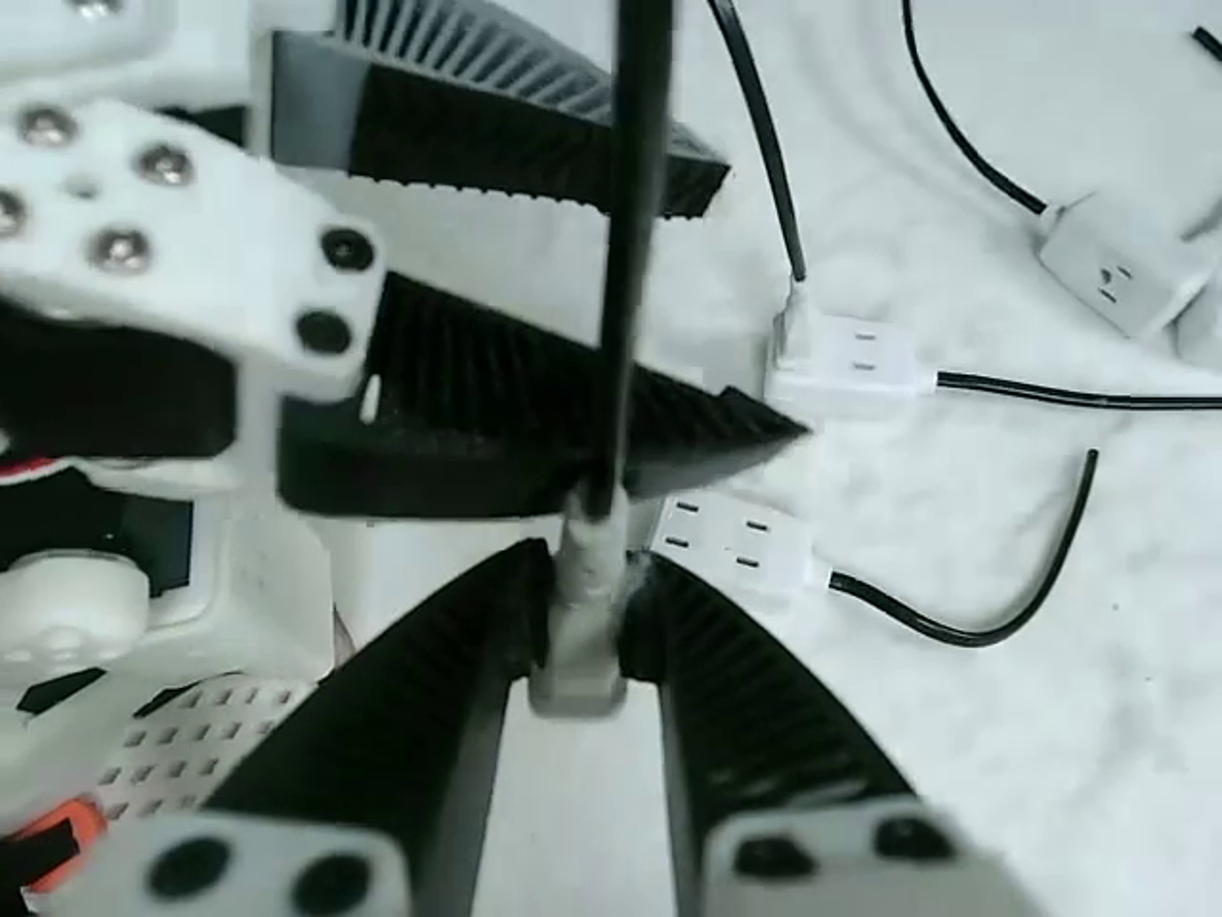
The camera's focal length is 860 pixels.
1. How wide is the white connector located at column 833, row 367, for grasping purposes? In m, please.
0.051 meters
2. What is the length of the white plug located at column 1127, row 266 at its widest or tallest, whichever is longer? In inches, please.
2.1 inches
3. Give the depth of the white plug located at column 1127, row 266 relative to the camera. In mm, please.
299 millimeters
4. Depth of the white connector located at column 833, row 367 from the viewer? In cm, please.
29.5 centimeters
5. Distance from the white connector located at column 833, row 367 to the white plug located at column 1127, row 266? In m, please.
0.108 meters
